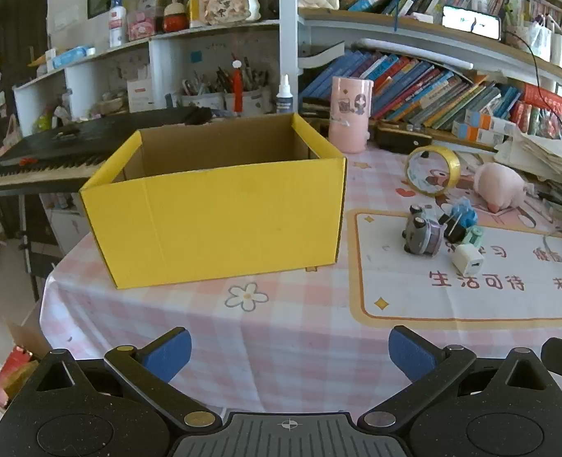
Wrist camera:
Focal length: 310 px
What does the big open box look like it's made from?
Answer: Probably cardboard
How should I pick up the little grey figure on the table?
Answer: Gently, gripping it around its body
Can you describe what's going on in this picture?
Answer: A gripper with blue pads reaches toward a table covered in a pink and white checked cloth, where a big open box sits beside a roll of tape and some small trinkets. Behind it are shelves with a row of books, bottles and other odds and ends. A piano-style keyboard stands off to the left.
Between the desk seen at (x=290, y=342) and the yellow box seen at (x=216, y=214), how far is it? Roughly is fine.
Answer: about 128 millimetres
